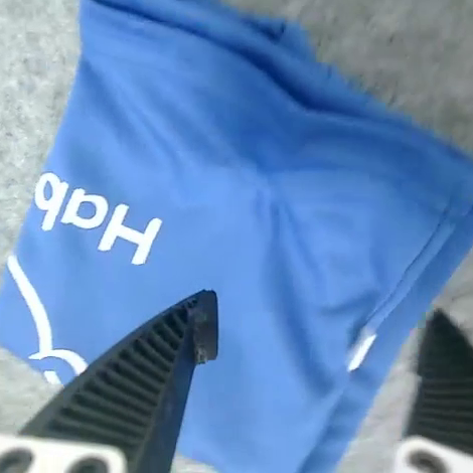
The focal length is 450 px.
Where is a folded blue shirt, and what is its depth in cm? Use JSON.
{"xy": [251, 192], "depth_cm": 17.4}
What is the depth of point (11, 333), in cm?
20.7
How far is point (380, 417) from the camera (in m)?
0.20
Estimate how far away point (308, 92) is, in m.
0.16
